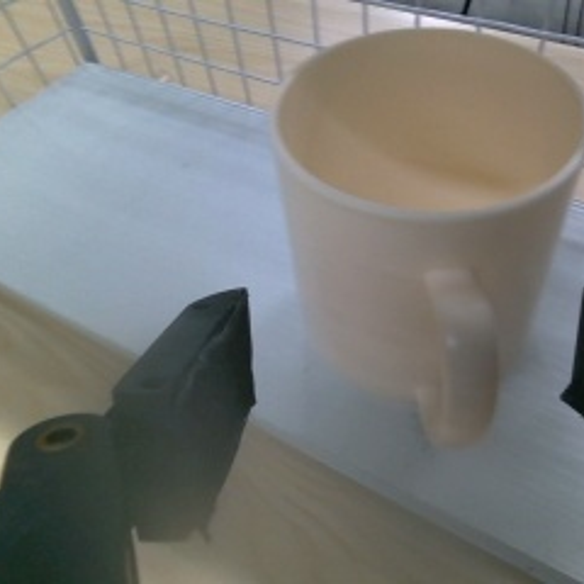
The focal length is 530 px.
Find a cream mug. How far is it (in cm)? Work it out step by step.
Location: (434, 127)
Endpoints: (348, 377), (464, 33)
Size in the image = sqrt((464 - 348)^2 + (377 - 33)^2) = 363 px
True size ≈ 11.1 cm
Distance = focal length * true size / size in the image = 530 * 11.1 / 363 = 16.2 cm
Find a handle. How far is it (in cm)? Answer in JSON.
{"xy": [458, 405], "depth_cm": 12.0}
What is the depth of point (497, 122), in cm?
16.5
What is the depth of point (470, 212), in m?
0.112
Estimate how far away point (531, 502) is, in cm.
16.0
